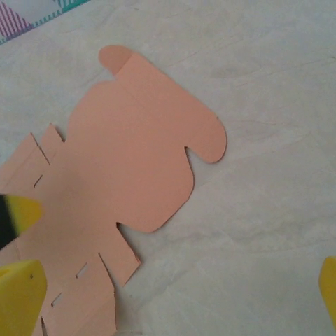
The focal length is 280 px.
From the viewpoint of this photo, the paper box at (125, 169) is 29.4 cm away.
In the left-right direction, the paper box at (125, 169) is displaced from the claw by 5.8 cm to the left.
